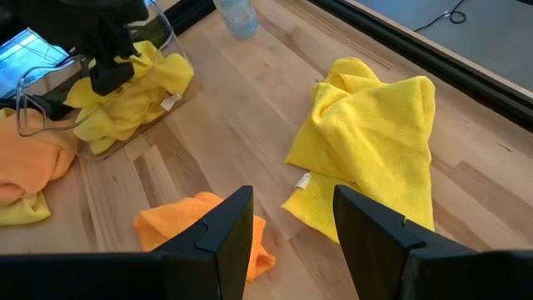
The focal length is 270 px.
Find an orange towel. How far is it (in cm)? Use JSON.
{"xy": [36, 157], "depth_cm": 42.8}
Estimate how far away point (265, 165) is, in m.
0.357
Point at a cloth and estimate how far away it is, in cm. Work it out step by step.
Pixel: (360, 148)
Edges: (290, 150), (429, 151)
Size in pixels = sqrt((429 - 290)^2 + (151 - 150)^2) = 139 px
Physical size: about 15.7 cm
Depth = focal length * physical size / size in pixels = 270 * 15.7 / 139 = 30.5 cm
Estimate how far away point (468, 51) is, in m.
1.353
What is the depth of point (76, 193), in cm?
43.0
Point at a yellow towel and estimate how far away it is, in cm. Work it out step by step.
Pixel: (128, 108)
Edges: (75, 127), (182, 57)
Size in pixels = sqrt((182 - 75)^2 + (127 - 57)^2) = 128 px
Physical size: about 19.0 cm
Depth = focal length * physical size / size in pixels = 270 * 19.0 / 128 = 40.1 cm
